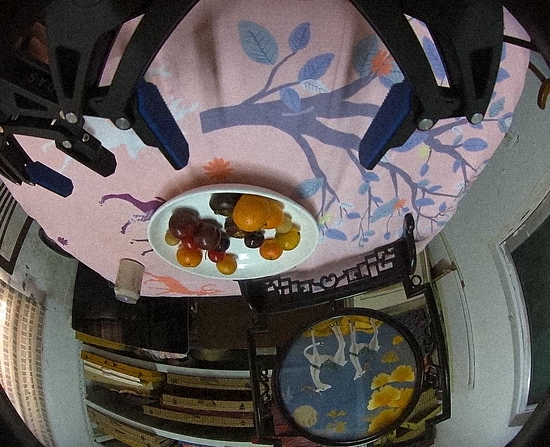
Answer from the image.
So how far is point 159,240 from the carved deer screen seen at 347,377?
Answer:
The segment joining point 159,240 and the carved deer screen seen at 347,377 has a length of 41.2 centimetres.
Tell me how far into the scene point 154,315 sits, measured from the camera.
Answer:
Looking through the camera, point 154,315 is about 97.6 centimetres away.
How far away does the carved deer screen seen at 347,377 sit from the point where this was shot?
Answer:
The carved deer screen seen at 347,377 is at a depth of 31.1 centimetres.
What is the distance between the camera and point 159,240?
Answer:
Measured from the camera, point 159,240 is 29.4 centimetres away.
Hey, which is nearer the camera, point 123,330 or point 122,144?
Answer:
Of point 123,330 and point 122,144, the shallower in depth is point 122,144.
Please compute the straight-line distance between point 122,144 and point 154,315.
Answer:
In the real scene, point 122,144 and point 154,315 are separated by 111.3 centimetres, point to point.
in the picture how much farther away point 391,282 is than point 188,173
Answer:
The extra depth of point 391,282 over point 188,173 is 14.3 centimetres.
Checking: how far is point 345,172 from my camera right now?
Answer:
Seen from the camera, point 345,172 lies at a depth of 24.2 centimetres.
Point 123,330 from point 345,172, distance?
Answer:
The straight-line distance between point 123,330 and point 345,172 is 138.2 centimetres.
